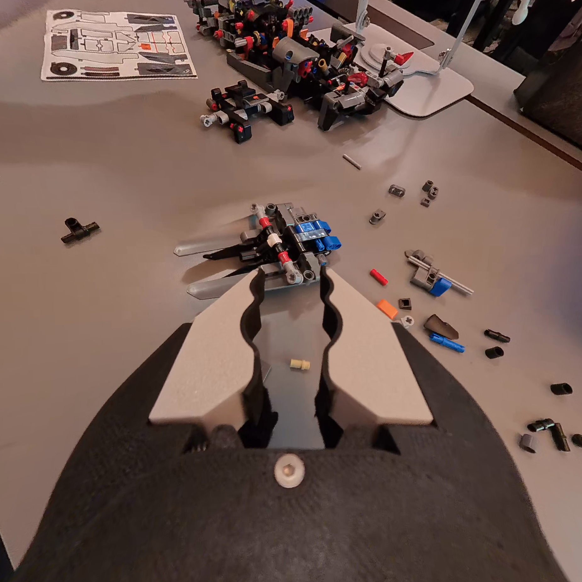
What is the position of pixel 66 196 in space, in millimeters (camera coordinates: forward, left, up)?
(200, 173, 73)

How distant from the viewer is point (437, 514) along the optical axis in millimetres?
43

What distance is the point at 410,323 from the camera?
18.0 centimetres

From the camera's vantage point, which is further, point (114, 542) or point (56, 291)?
point (56, 291)

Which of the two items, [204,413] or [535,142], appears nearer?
[204,413]

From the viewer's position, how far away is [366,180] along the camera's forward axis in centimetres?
25.5

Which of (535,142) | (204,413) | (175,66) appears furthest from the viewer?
(535,142)

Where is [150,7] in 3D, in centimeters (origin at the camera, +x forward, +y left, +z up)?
(36.1, 19.4, 39.3)

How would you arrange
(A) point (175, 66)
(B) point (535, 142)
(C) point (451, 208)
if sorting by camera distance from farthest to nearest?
1. (B) point (535, 142)
2. (A) point (175, 66)
3. (C) point (451, 208)

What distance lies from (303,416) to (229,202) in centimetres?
17.6

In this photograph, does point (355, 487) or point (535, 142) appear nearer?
point (355, 487)

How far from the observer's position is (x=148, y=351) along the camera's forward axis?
6.13 inches

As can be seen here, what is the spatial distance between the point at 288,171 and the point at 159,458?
9.65 inches

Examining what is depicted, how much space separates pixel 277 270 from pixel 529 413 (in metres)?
0.19

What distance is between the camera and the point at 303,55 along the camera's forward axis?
10.23 inches

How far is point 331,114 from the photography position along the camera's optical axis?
0.26m

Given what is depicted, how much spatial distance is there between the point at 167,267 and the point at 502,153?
1.305ft

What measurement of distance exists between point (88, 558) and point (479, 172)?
0.39 metres

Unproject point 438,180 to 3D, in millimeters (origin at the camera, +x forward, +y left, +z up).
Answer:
(270, -157, 116)

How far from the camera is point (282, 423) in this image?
0.481 ft

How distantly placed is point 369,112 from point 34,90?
13.26 inches

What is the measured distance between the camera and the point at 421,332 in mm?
185

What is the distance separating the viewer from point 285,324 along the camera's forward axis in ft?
0.57
